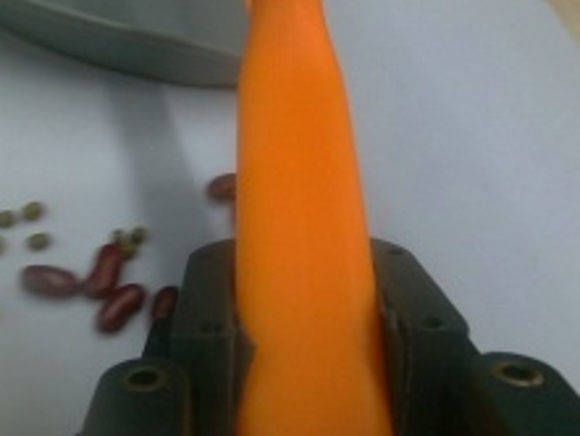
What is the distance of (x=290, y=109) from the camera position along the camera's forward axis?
0.290 ft

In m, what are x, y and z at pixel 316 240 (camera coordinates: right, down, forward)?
(0.004, 0.003, 0.081)

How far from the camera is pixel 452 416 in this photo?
7.5 centimetres

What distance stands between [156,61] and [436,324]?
5.48 inches

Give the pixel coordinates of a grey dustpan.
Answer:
(82, 6)

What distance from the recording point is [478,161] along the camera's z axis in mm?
219

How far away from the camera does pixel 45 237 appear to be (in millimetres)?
148

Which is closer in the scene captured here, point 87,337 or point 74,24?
point 87,337

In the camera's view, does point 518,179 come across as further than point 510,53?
No

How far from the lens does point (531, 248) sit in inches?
7.93

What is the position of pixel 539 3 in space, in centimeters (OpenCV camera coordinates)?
(12.2, -10.5, 29.9)

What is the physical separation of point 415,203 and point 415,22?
4.03 inches

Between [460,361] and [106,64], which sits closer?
[460,361]

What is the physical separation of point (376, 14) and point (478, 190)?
3.72 inches

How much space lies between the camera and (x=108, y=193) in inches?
6.45

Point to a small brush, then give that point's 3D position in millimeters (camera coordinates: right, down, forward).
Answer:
[300, 187], at (1, -4, 83)

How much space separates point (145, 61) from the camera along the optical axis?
0.184 meters

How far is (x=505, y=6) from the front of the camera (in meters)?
0.288

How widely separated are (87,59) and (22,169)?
0.048 metres
